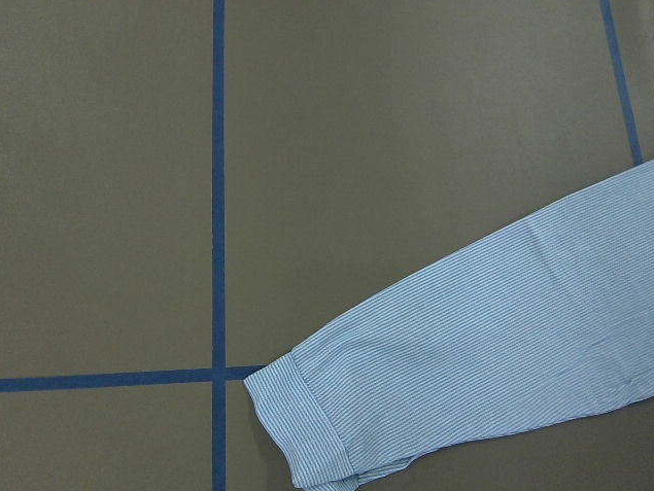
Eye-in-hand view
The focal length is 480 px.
depth to the surface at (324, 67): 0.45 m
the surface at (142, 251) range from camera: 0.39 m
closest between the surface at (518, 171) and the surface at (96, 266): the surface at (96, 266)
depth of the surface at (421, 443): 0.38 m
d(the surface at (107, 159), the surface at (113, 318)): 0.13 m
the surface at (113, 318) depth from viewpoint: 0.37 m
